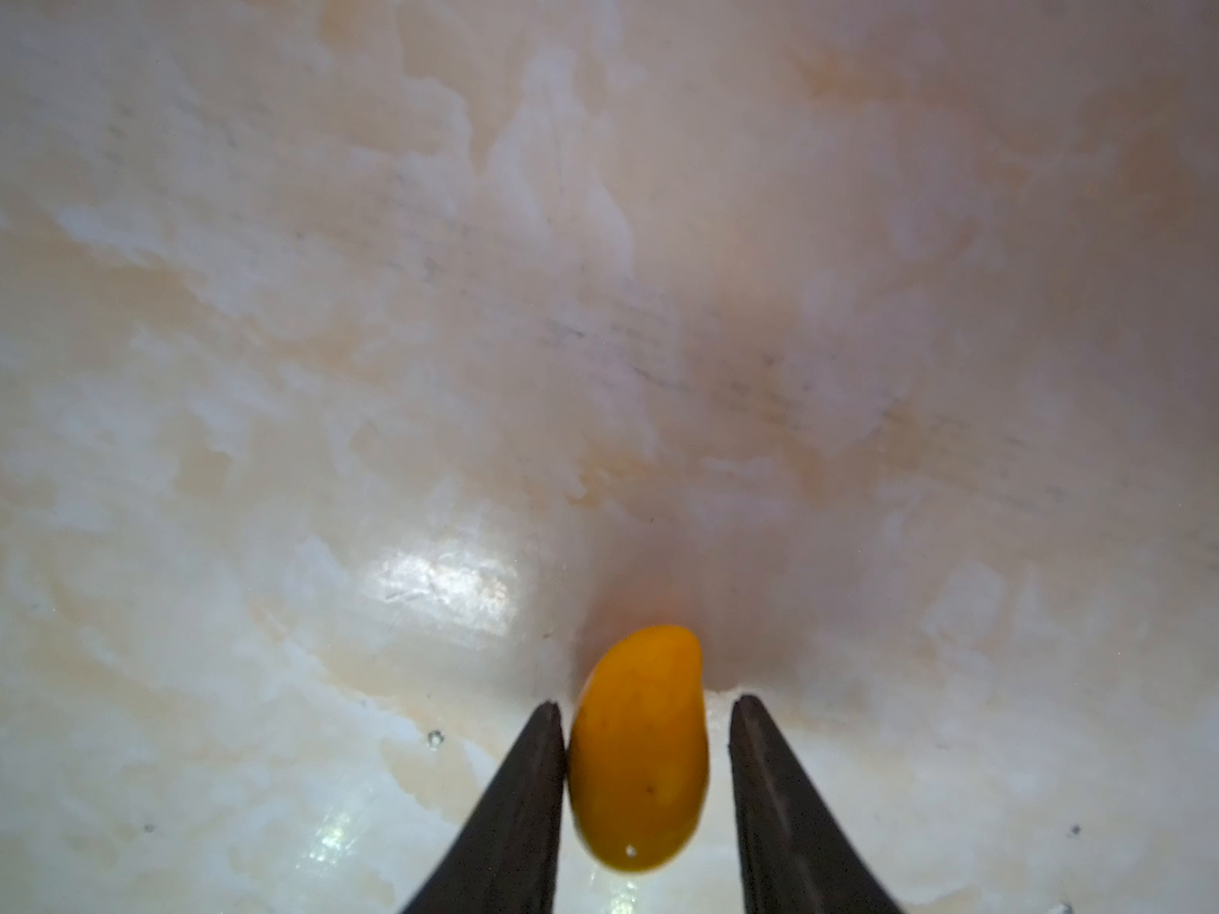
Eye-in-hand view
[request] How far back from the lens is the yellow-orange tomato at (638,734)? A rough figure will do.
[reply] Roughly 0.08m
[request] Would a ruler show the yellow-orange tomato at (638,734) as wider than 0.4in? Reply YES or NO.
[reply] YES
